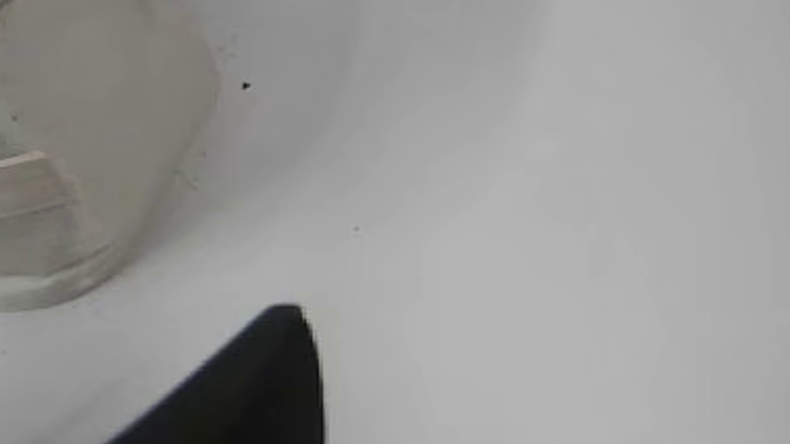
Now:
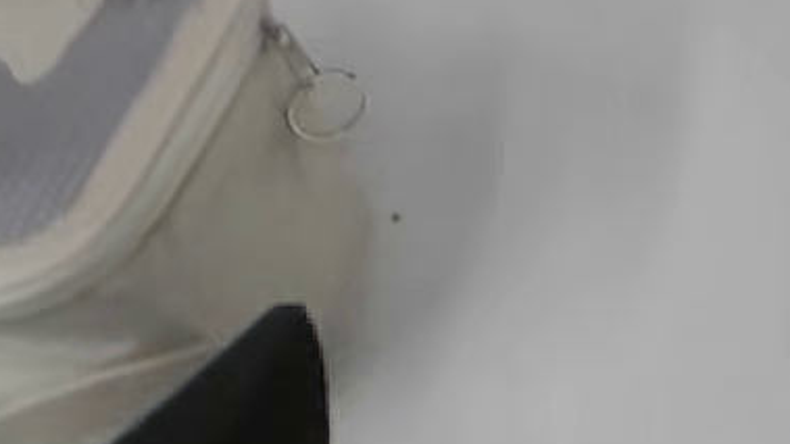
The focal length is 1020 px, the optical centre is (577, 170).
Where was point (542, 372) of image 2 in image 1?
[385, 227]
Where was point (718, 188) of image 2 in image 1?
[563, 72]
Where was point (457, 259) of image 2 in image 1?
[305, 123]
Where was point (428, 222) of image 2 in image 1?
[277, 88]
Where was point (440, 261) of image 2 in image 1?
[288, 124]
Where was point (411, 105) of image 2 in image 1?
out of view
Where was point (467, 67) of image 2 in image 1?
out of view
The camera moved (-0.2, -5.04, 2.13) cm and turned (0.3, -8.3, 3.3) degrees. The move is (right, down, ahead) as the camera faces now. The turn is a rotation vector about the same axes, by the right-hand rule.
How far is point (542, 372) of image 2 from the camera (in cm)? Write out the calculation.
Match in image 1: (385, 227)
Lens distortion: small
With the camera's turn undone = (385, 227) rotated by (-0.3, 8.3, -3.3) degrees = (539, 238)
Disparity in y = 238 - 372 = -134 px
Pixels from centre = 238 - 170 = 68 px
Depth = (focal length * move down - pixels from centre * move ahead) / disparity = (1020 * (-5.04) - 68 * 2.13) / (-134) = (-5140.8 - 144.84) / (-134) = -5285.64 / (-134) = 39.4 cm
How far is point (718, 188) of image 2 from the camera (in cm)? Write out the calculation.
Match in image 1: (563, 72)
Lens distortion: small
With the camera's turn undone = (563, 72) rotated by (-0.3, 8.3, -3.3) degrees = (706, 73)
Disparity in y = 73 - 188 = -115 px
Pixels from centre = 73 - 170 = -97 px
Depth = (focal length * move down - pixels from centre * move ahead) / disparity = (1020 * (-5.04) - (-97) * 2.13) / (-115) = (-5140.8 - (-206.61)) / (-115) = -4934.19 / (-115) = 42.9 cm
